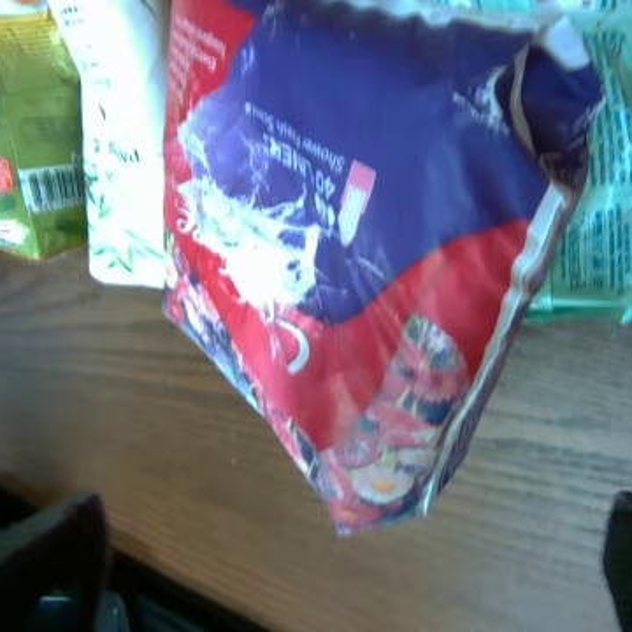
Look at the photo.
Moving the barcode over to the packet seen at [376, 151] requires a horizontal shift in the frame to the right.
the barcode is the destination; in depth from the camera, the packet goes farther
